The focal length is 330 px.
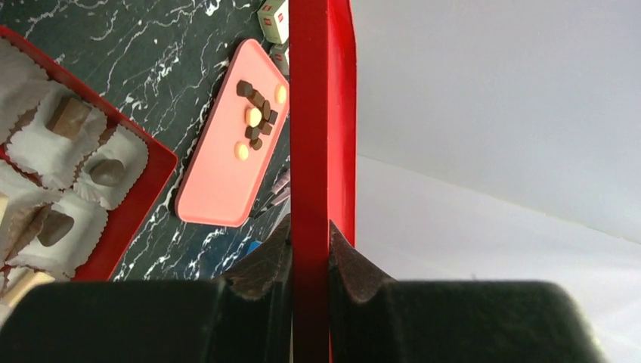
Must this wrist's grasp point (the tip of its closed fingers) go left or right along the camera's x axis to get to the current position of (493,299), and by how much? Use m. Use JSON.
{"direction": "right", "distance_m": 0.020}

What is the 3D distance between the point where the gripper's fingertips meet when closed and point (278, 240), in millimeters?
42

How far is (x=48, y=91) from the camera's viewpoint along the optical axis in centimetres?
27.8

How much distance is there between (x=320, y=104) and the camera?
0.094 m

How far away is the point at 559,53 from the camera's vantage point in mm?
493

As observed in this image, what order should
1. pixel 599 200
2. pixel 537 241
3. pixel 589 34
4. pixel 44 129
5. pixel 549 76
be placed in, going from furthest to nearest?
pixel 537 241
pixel 599 200
pixel 549 76
pixel 589 34
pixel 44 129

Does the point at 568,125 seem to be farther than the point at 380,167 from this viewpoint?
No

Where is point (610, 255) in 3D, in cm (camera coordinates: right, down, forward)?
(71.3, 17.0, 77.7)

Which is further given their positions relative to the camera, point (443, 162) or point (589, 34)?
point (443, 162)

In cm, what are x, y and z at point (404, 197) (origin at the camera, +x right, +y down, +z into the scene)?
(25.5, 3.7, 92.5)

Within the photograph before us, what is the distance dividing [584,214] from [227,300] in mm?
1005

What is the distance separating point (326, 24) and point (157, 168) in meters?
0.345

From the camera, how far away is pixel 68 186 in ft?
1.030

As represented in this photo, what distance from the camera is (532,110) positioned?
0.600 meters

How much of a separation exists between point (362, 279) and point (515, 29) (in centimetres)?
56.9

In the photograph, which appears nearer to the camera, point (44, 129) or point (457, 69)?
point (44, 129)

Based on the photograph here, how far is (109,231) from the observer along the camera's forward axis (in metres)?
0.360

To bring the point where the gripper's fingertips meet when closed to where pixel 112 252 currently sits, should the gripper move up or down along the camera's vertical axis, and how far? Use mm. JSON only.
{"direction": "down", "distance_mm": 56}

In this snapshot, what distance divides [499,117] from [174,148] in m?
0.604

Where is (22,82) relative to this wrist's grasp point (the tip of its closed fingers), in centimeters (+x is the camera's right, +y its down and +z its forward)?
(-23.3, -10.0, 11.0)

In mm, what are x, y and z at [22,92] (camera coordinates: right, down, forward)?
(-237, -75, 261)

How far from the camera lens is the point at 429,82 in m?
0.652

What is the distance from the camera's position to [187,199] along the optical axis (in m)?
0.506

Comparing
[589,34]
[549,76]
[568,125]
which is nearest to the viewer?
[589,34]

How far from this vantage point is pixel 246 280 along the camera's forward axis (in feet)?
0.250

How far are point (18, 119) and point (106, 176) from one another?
3.80 inches

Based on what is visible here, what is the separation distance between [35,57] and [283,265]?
29.2 centimetres
